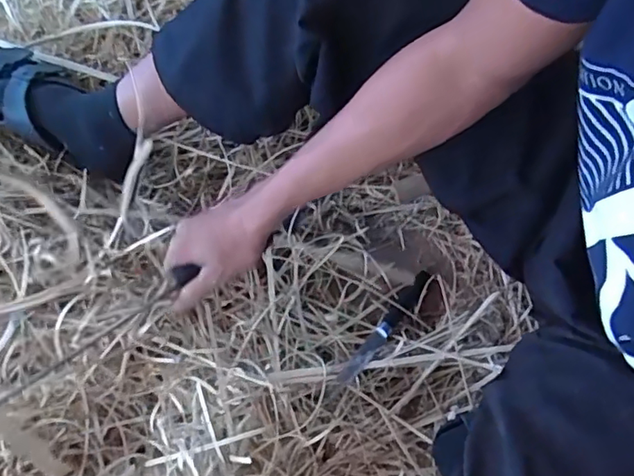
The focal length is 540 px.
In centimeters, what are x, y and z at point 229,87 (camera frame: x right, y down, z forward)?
(-8.7, -15.1, 54.6)

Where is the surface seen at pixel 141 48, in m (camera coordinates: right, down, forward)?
(-0.245, -0.265, 0.762)

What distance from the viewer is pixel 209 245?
0.507 metres

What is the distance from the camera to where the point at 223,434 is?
2.025 feet

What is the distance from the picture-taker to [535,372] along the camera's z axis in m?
0.427

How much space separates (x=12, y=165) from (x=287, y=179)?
42.6 cm

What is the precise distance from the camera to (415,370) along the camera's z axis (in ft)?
2.239

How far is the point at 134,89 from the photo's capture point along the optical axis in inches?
23.45

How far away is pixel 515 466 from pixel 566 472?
1.20 inches

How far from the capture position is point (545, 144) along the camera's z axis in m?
0.458

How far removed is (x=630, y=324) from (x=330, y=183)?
257 mm

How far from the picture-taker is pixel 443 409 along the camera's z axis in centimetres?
66.4

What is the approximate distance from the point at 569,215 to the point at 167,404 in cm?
46.6

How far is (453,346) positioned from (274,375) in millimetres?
220

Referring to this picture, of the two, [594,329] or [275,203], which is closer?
[594,329]

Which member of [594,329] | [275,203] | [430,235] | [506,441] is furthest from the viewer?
[430,235]

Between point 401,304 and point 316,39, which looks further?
point 401,304

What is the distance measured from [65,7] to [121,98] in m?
0.254

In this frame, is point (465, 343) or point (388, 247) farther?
point (388, 247)

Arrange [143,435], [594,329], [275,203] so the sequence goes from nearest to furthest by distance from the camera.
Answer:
[594,329] < [275,203] < [143,435]

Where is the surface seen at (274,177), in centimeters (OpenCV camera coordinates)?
(-3.8, -5.4, 48.4)

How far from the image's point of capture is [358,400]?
2.145ft

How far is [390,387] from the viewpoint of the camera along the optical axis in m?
0.677
